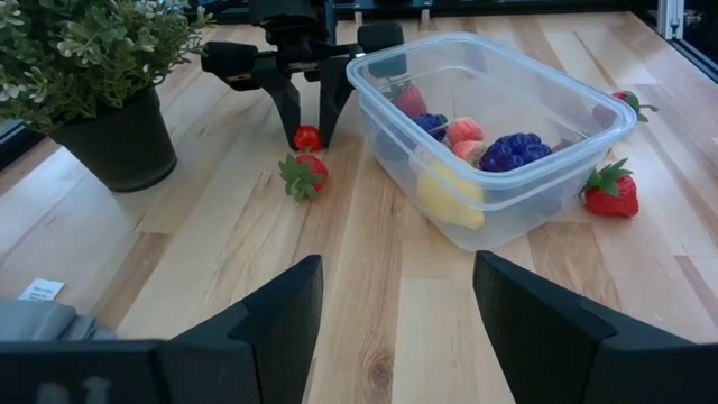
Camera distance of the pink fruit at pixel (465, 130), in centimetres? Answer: 30.7
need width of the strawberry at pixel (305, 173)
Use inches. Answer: 1.4
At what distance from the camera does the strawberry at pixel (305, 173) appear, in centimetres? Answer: 28.4
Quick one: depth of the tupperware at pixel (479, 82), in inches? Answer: 12.1
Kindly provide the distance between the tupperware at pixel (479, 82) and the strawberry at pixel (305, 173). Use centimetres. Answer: 16.6
